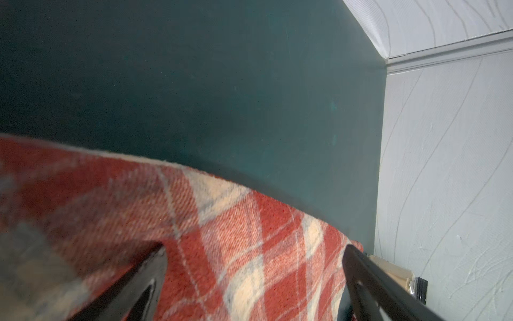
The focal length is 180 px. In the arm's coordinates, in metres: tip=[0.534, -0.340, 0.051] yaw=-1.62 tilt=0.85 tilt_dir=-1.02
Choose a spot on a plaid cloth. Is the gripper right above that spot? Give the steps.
Plaid cloth: at (89, 207)
Spot straight below the gripper: (223, 240)
Gap right in the picture ≈ -0.062 m
Gap up in the picture ≈ 0.033 m
Picture right, in the arm's axes = (cos(yaw), sin(yaw)) = (cos(-1.62), sin(-1.62)) = (-0.049, -0.999)
Picture up, in the arm's axes = (-sin(yaw), cos(yaw)) = (0.999, -0.049)
Move = gap right × picture right + gap up × picture up = -0.062 × (-0.049, -0.999) + 0.033 × (0.999, -0.049) = (0.036, 0.060) m
Goal = tip + move = (0.534, -0.340) + (0.036, 0.060) = (0.570, -0.280) m
Length of the move = √(0.036² + 0.060²) = 0.070 m
Lined up (within 0.02 m)? 0.070 ≥ 0.02, so no
